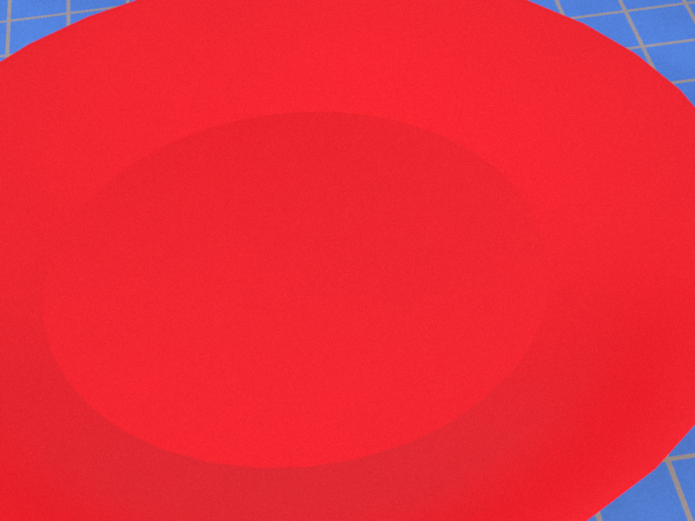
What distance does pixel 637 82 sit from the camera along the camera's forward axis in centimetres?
40.6

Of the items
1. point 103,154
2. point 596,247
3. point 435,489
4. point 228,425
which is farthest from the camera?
point 103,154

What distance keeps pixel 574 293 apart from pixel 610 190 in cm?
3.5

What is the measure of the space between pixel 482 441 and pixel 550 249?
0.226 feet

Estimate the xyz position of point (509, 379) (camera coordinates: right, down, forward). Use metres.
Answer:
(0.038, 0.028, 0.351)

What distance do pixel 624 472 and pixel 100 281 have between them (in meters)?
0.147

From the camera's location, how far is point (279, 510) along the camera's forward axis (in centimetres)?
32.1

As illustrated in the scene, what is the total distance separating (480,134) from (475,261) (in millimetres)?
49

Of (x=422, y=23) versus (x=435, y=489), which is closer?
(x=435, y=489)

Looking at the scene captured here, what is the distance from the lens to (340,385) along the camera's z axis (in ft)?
1.159

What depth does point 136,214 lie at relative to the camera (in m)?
0.402

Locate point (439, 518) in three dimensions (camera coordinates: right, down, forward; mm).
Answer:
(19, 54, 310)

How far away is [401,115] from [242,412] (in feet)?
0.378

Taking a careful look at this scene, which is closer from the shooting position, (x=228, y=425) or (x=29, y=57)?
(x=228, y=425)

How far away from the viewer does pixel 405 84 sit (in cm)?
43.0

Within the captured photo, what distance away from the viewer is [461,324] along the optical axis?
14.38 inches

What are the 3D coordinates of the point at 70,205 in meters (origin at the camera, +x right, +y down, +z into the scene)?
(-0.075, -0.015, 0.405)

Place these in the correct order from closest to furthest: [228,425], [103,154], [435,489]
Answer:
[435,489]
[228,425]
[103,154]

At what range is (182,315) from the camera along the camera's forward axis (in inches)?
14.69

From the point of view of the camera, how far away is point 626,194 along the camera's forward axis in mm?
384

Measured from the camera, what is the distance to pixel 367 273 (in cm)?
38.0

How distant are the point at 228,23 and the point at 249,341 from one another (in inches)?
4.76

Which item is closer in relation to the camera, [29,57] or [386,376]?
[386,376]
